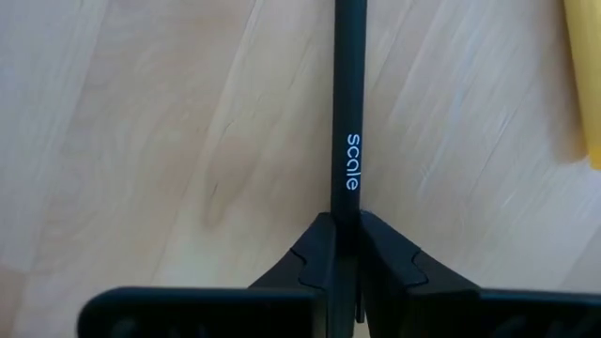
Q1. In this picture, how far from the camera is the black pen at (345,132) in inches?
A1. 3.8

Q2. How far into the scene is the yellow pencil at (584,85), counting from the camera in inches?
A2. 3.8

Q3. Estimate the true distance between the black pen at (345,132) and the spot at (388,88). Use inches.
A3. 1.0

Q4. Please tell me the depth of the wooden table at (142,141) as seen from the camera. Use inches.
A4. 4.4

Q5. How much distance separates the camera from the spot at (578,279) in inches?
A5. 4.5

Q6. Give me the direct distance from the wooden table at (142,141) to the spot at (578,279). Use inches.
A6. 6.8

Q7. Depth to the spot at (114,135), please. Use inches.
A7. 4.4

